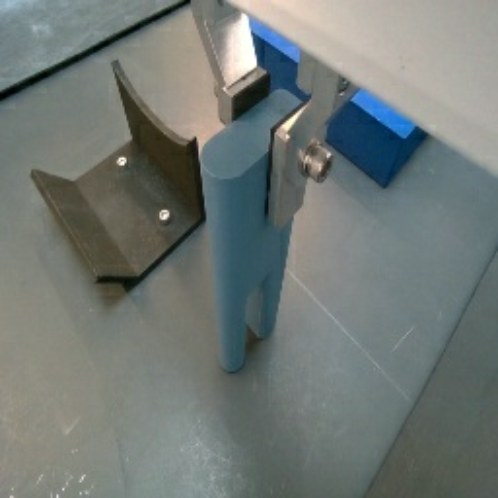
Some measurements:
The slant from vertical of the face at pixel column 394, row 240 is 90°.
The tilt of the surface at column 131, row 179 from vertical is 90°.
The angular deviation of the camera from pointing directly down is 35°.
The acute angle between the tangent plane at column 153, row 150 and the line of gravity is 0°.
